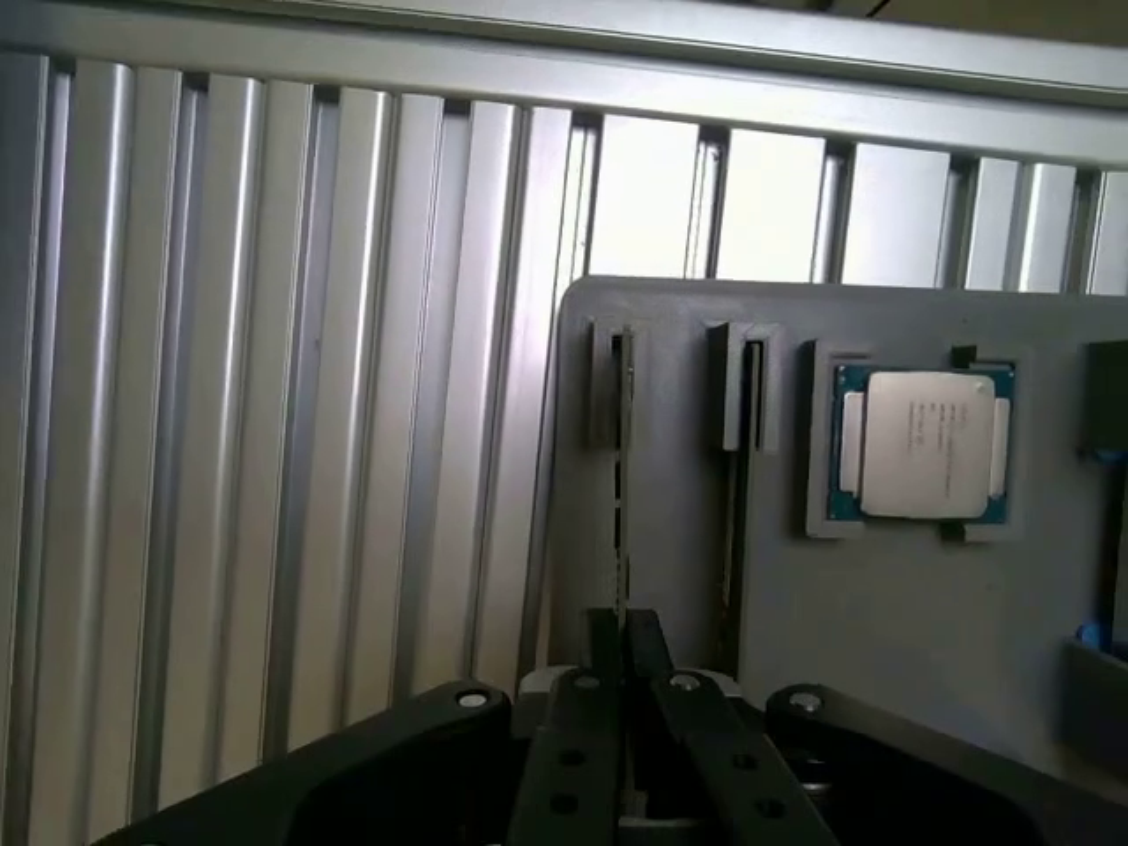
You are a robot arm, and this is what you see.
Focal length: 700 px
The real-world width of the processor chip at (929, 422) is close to 1.5 inches.
